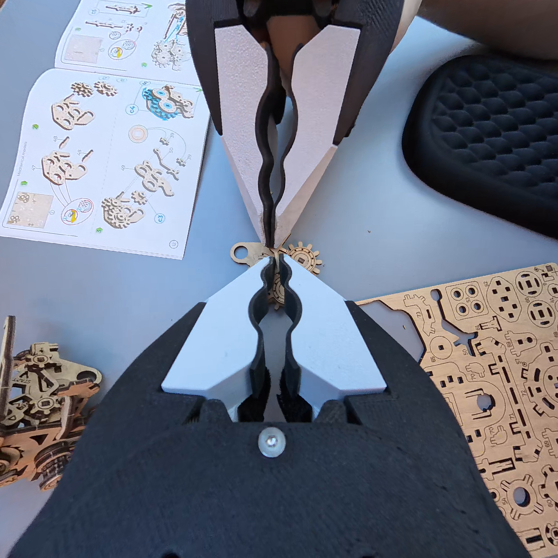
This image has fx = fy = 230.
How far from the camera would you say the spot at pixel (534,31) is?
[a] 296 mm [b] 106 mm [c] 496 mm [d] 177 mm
[d]

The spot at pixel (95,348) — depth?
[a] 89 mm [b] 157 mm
[b]

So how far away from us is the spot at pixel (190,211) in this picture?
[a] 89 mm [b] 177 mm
[b]

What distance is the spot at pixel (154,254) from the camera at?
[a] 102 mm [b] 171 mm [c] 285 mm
[b]

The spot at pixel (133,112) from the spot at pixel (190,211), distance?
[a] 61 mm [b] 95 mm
[b]

